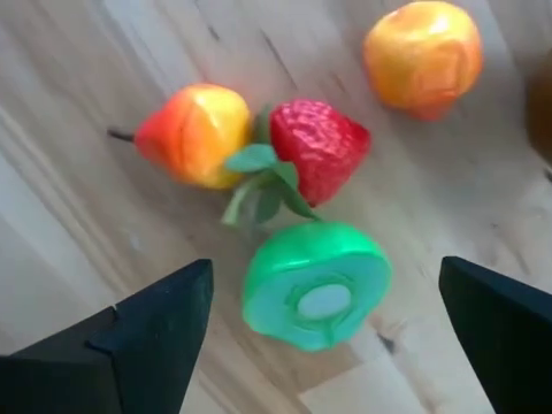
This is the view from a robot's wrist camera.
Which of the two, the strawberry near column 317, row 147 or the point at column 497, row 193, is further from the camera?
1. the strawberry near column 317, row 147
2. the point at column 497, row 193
2
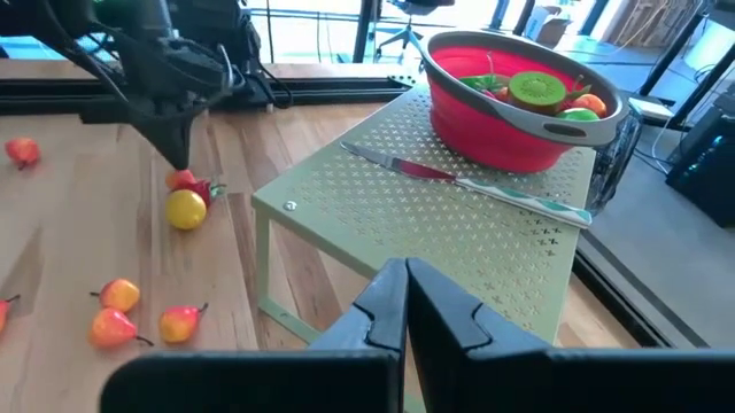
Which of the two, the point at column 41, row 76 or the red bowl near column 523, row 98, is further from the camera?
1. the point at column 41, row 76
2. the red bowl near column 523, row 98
1
